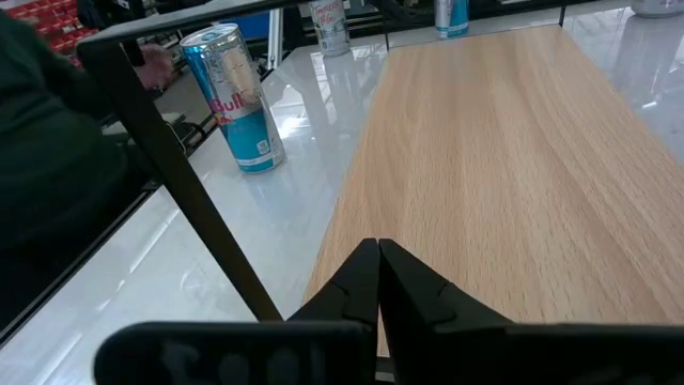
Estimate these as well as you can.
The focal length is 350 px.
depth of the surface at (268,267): 10 in
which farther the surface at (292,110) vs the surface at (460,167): the surface at (292,110)
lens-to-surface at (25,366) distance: 9 in
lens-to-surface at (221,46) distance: 11 in
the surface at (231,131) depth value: 13 in
